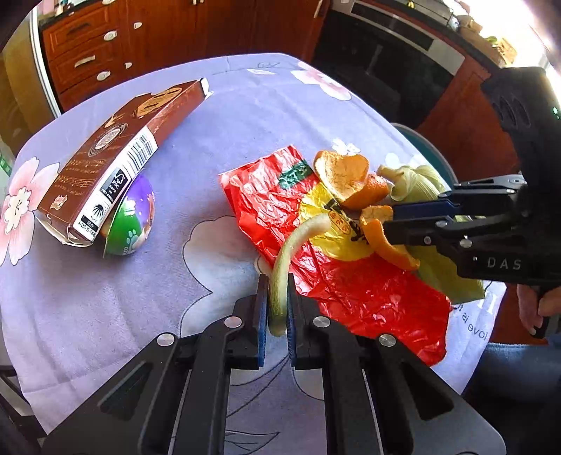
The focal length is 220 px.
farther from camera: pixel x=244, y=146 or the red plastic bag at x=351, y=280?
Pixel x=244, y=146 is farther.
Is pixel x=342, y=95 more in the foreground than the brown carton at x=116, y=154? Answer yes or no.
No
How big is the depth gap between pixel x=431, y=106 and pixel x=139, y=293, in mm?
Pixel x=431, y=106 is 361 millimeters farther back.
